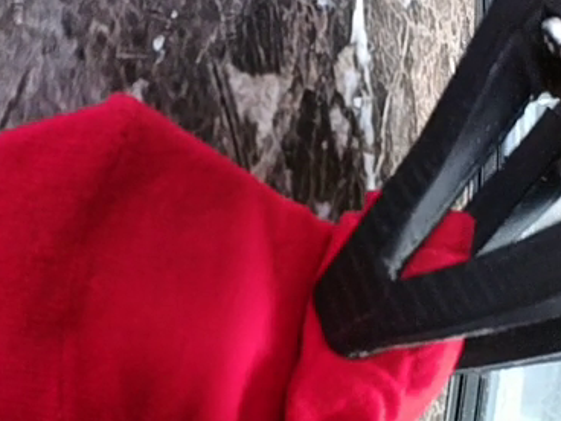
the surface at 269,308 distance from viewpoint (centimeters) ... 8.5
depth to the surface at 529,318 (centimeters) ... 7.0
Euclidean distance the surface at 269,308 to the surface at 130,199 (centimeters) ... 3.1
shallower of the surface at 130,199 and the surface at 255,69 ... surface at 130,199
